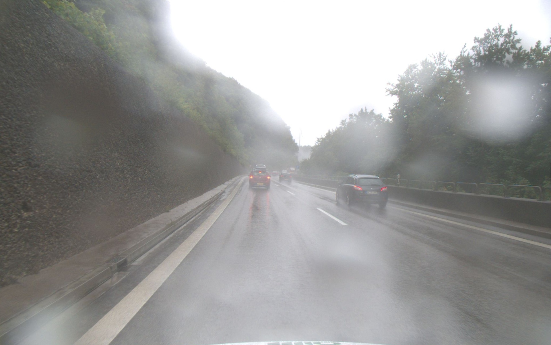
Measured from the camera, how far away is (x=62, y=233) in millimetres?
6904

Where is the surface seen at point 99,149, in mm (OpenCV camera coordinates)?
(-3768, -410, 9648)

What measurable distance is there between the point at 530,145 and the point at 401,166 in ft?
50.7

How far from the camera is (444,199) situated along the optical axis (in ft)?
67.2

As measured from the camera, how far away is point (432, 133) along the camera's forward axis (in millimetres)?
57512

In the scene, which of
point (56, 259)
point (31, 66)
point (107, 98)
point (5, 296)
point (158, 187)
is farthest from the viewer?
point (158, 187)

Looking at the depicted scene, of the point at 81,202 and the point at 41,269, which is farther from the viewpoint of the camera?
the point at 81,202

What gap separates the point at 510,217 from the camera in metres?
15.2

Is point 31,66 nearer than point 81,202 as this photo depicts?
Yes

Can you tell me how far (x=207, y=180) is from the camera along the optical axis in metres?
28.6

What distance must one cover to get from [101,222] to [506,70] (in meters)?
46.5

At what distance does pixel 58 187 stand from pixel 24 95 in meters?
1.41

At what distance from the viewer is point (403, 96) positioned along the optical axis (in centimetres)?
6421

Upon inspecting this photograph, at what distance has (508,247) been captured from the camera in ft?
32.7

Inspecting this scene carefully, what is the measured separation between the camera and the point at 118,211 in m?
9.76

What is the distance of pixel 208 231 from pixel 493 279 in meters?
6.87

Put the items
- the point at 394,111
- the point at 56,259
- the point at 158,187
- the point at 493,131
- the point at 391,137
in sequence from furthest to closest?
1. the point at 394,111
2. the point at 391,137
3. the point at 493,131
4. the point at 158,187
5. the point at 56,259

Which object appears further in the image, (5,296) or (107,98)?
(107,98)

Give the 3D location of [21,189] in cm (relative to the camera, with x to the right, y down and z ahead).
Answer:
(-340, 24, 609)

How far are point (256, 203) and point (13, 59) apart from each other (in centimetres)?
3023

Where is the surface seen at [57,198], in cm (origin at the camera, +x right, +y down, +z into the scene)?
(-345, 43, 720)

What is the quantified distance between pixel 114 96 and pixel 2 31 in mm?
5229

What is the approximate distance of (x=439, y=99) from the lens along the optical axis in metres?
55.8
